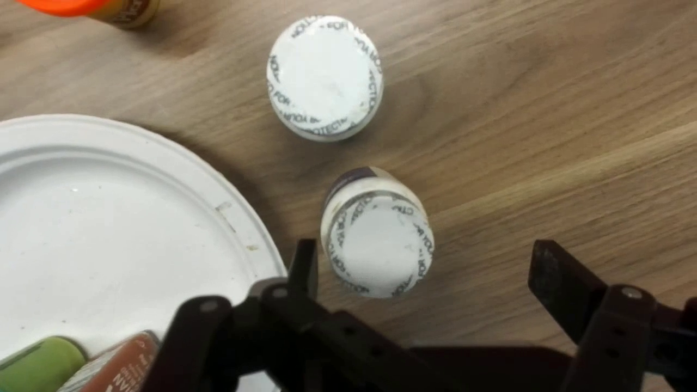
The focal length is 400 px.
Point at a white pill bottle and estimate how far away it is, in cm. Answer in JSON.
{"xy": [378, 239], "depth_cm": 14.5}
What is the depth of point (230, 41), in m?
0.211
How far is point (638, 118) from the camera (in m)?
0.226
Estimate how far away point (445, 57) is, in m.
0.216
